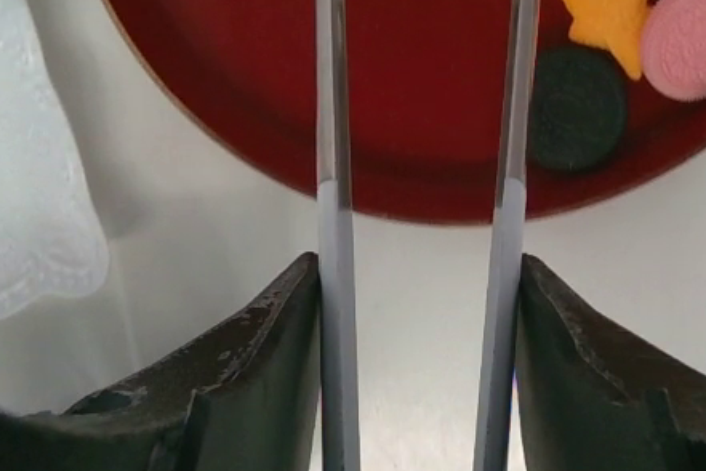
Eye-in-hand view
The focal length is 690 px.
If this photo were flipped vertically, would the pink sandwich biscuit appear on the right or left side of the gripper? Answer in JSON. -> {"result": "right"}
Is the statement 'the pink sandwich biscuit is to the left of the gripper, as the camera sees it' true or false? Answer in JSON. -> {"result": "false"}
